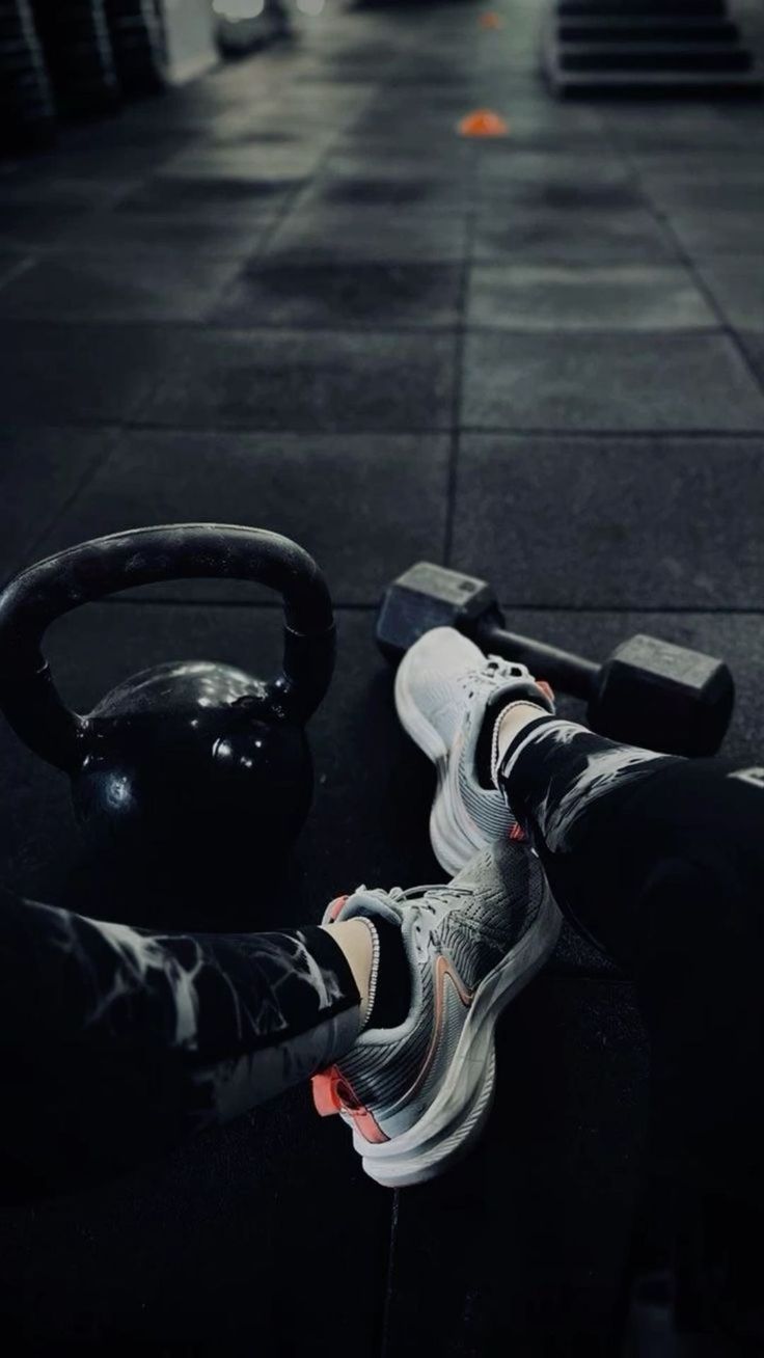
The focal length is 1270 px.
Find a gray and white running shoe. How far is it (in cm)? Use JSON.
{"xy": [446, 1013], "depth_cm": 84.9}
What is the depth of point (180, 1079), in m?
0.677
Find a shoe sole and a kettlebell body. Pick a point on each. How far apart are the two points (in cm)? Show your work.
Shoe sole: at (464, 1070), depth ≈ 84.5 cm
Kettlebell body: at (191, 765), depth ≈ 91.3 cm
Gap in the image plane ≈ 27.6 cm
Depth gap = 91.3 − 84.5 = 6.8 cm
Straight-line distance = √(gap in the image plane² + depth gap²) = √(27.6² + 6.8²) = 28.4 cm
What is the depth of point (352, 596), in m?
1.389
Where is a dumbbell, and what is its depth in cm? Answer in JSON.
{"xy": [610, 688], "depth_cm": 108.3}
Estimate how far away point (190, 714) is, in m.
0.925
